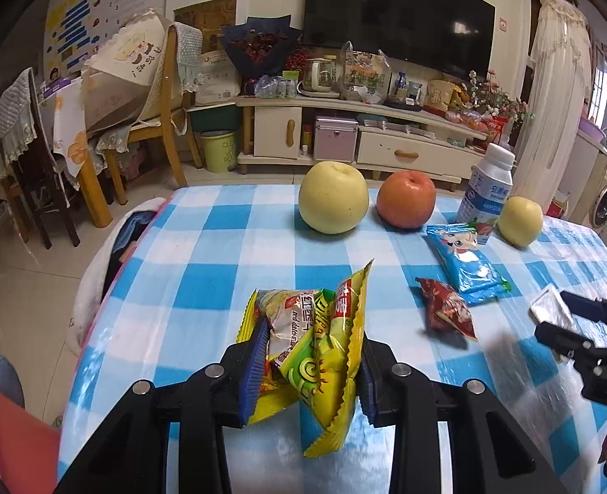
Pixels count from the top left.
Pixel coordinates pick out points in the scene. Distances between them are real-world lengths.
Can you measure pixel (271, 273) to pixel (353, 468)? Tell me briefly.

181 mm or so.

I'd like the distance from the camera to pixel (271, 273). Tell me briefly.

Depth: 238 mm.

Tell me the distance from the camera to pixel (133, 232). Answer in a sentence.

Its depth is about 269 mm.

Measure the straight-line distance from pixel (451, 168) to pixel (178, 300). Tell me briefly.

Roughly 1561 mm in a straight line.

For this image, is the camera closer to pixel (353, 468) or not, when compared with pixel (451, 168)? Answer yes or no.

yes

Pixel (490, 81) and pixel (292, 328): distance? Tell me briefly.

Somewhere around 1967 mm.

